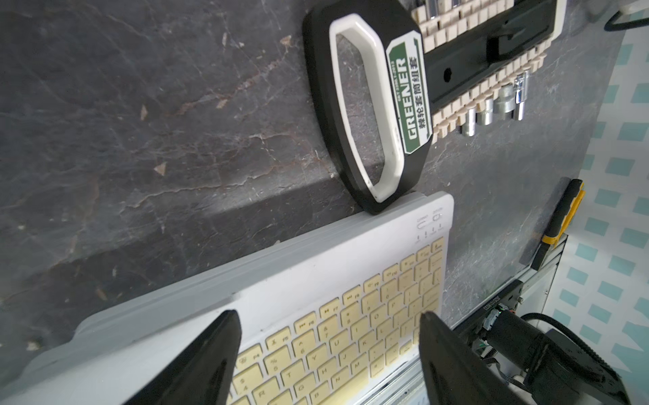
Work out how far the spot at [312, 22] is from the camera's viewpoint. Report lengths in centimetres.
About 11.7 cm
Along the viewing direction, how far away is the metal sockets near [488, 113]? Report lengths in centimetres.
About 21.5 cm
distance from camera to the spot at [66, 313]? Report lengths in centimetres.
About 10.8 cm
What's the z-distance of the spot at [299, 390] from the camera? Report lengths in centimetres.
About 15.0 cm
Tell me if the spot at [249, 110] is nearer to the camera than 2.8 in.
No
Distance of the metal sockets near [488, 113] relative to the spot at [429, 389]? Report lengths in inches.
About 8.8 in
